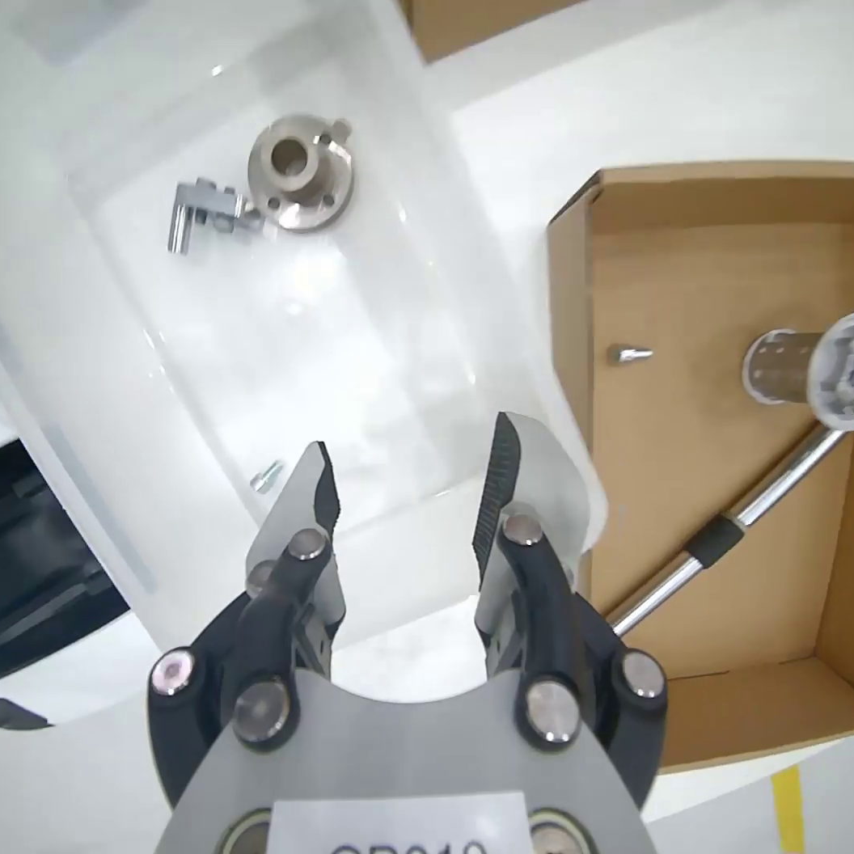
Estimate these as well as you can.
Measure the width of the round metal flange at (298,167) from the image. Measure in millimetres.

57 millimetres.

